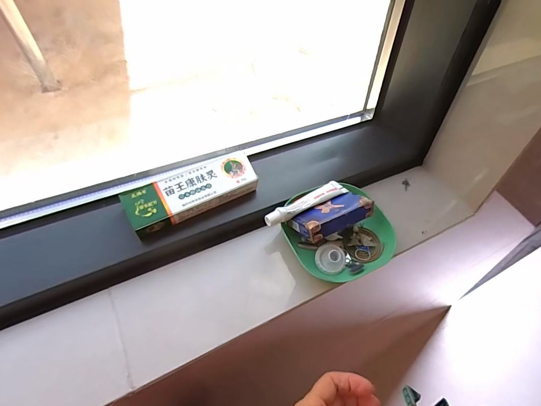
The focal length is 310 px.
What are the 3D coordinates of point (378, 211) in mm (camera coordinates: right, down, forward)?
(136, 11, 384)

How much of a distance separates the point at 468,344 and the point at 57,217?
4.617 feet

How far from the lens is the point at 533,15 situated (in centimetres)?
128.8

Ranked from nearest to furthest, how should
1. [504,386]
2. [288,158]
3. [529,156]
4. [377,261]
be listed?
[377,261], [288,158], [504,386], [529,156]

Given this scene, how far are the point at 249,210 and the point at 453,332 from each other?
1213 millimetres

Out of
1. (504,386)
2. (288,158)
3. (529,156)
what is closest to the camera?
(288,158)

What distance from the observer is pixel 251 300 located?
1.113 ft

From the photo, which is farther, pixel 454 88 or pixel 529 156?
pixel 529 156

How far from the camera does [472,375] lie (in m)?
1.13

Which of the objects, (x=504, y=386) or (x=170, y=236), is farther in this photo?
(x=504, y=386)

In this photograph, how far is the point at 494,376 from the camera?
43.89 inches

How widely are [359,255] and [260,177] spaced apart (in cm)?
15.5

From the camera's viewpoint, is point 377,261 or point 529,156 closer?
point 377,261

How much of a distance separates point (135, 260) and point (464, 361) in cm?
132.2

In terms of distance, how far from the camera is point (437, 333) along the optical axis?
3.962 ft

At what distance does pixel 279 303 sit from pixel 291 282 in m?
0.03

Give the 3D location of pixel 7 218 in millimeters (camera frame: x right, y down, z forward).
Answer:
(-270, 16, 360)

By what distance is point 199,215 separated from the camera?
37.4cm

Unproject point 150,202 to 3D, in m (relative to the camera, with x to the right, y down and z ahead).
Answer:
(-0.126, 0.000, 0.350)

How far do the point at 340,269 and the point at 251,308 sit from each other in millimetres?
108

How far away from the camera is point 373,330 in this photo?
1123mm

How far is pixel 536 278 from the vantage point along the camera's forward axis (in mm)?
1469

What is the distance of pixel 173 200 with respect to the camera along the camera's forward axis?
13.87 inches
